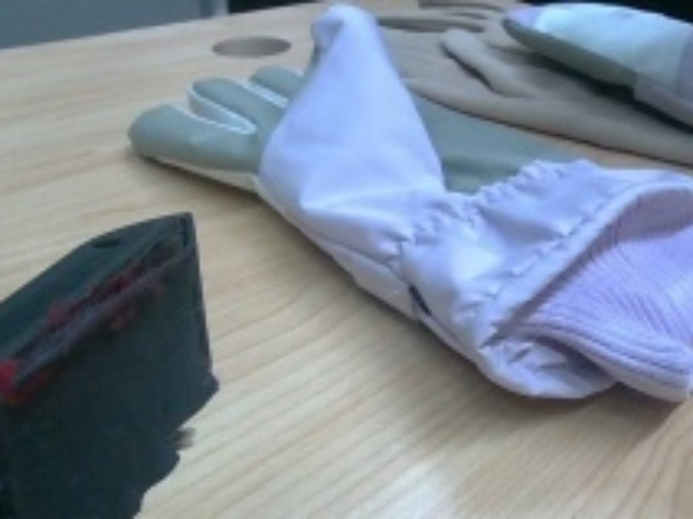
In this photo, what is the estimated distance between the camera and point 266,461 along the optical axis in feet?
0.580

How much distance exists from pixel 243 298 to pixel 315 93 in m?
0.079

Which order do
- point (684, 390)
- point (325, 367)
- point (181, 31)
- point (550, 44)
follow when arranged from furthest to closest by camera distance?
point (181, 31), point (550, 44), point (325, 367), point (684, 390)

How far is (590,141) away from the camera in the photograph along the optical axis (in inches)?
12.92

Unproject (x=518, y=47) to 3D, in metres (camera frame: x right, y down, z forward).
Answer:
(0.102, -0.127, 0.408)

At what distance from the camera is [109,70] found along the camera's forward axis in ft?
1.432

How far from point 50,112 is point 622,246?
1.001ft

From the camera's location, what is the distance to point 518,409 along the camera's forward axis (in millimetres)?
183

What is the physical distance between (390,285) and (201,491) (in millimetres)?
73

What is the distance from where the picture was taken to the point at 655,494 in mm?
157

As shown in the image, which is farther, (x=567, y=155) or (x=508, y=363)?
(x=567, y=155)

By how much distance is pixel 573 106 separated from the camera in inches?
13.39

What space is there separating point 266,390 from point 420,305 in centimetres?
4.7

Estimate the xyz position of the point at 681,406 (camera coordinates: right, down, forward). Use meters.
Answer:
(0.089, 0.040, 0.179)

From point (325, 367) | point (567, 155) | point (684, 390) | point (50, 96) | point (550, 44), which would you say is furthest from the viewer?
point (50, 96)

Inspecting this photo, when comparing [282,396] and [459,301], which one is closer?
[459,301]

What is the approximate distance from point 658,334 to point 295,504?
0.307ft

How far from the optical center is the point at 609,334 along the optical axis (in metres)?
0.162

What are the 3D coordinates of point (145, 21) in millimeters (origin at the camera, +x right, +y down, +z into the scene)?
(-451, -551, 1712)

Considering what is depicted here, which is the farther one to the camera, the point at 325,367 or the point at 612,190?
the point at 325,367

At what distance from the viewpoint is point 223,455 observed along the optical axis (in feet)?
0.590

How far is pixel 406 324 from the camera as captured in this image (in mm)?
218
